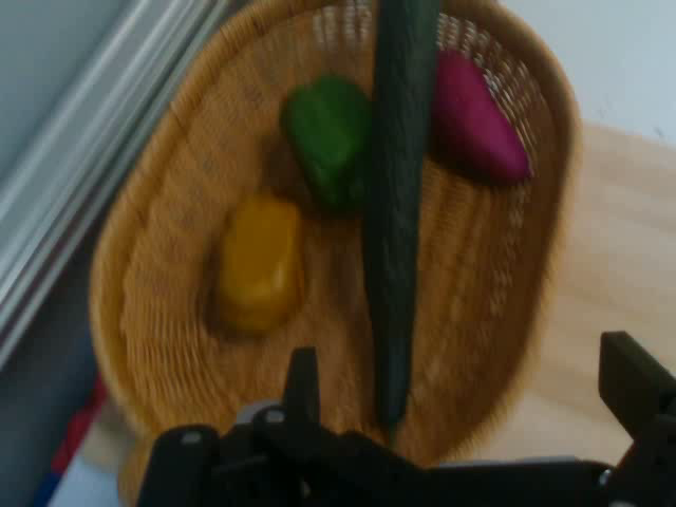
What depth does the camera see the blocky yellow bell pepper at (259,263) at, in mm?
385mm
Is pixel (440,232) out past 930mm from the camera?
No
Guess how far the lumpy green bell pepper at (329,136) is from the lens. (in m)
0.410m
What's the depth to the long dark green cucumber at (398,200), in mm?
371mm
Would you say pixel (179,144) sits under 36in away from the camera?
Yes
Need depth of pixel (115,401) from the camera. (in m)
0.350m
